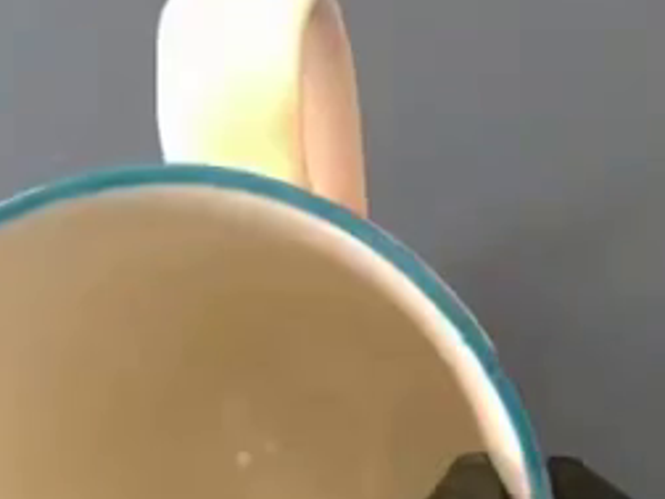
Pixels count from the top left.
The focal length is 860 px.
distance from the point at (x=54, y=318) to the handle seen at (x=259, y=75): 4.1 cm.
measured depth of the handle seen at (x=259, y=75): 11.1 cm.
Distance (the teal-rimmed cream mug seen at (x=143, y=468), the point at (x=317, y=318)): 3.4 cm.
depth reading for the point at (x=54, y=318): 11.4 cm.
